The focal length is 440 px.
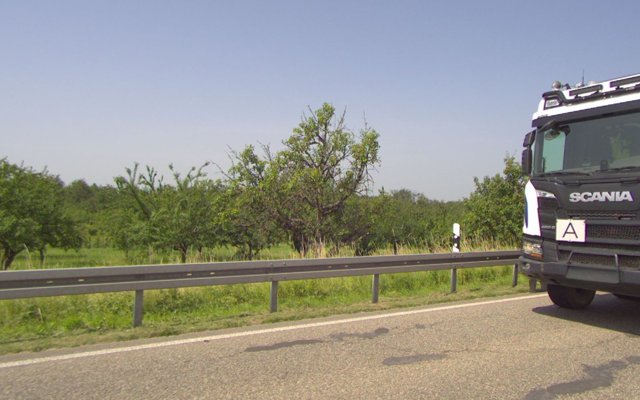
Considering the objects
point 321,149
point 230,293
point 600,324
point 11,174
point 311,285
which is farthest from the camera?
point 11,174

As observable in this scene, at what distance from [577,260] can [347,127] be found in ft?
24.4

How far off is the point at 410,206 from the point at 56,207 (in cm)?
5435

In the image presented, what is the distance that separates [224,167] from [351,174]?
3706 millimetres

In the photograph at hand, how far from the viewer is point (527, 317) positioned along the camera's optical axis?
643 cm

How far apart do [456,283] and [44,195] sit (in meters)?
17.6

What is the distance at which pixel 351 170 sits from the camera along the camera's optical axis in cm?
1264

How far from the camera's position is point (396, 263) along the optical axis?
26.1ft

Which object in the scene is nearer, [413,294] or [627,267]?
[627,267]

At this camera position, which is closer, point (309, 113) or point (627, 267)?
point (627, 267)

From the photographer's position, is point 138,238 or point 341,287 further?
point 138,238

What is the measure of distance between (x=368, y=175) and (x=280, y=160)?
2.74 metres

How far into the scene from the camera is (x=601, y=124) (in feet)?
24.9

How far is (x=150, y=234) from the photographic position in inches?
773

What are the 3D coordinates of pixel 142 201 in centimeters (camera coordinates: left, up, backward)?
(898, -6, -2181)

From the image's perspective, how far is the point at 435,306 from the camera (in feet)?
23.1

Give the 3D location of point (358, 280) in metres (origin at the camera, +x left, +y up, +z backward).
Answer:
(-0.86, -1.73, -9.83)

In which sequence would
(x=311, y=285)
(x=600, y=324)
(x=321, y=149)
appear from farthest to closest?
(x=321, y=149) → (x=311, y=285) → (x=600, y=324)

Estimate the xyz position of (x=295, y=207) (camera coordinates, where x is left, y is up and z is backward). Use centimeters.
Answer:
(75, -22, -1313)

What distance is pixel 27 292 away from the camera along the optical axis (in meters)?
4.84

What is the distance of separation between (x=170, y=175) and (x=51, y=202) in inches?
221

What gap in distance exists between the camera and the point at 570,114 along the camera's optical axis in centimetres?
764

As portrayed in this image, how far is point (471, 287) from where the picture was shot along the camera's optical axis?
892cm
